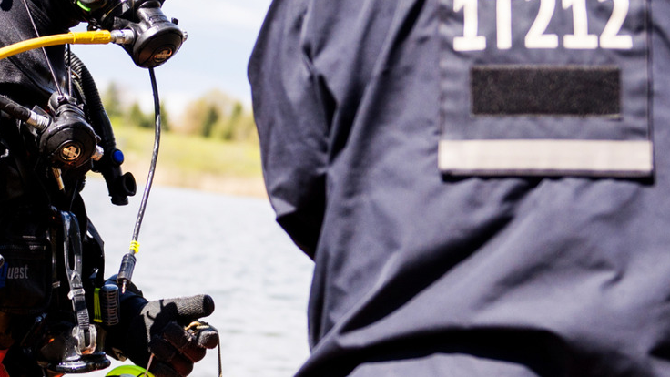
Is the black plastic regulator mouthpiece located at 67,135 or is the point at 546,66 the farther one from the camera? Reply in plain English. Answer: In this photo, of the black plastic regulator mouthpiece located at 67,135 and the point at 546,66, the more distant one is the black plastic regulator mouthpiece located at 67,135.
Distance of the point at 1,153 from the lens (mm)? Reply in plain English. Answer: In this image, the depth of the point at 1,153 is roughly 2070 mm.
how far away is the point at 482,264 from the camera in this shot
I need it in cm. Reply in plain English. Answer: The point at 482,264 sits 137.2 cm from the camera.
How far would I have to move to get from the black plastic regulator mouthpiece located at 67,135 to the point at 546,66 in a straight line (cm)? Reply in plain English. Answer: The segment joining the black plastic regulator mouthpiece located at 67,135 and the point at 546,66 has a length of 88.2 cm.
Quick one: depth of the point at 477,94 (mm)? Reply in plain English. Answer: Measured from the camera, the point at 477,94 is 1405 mm away.
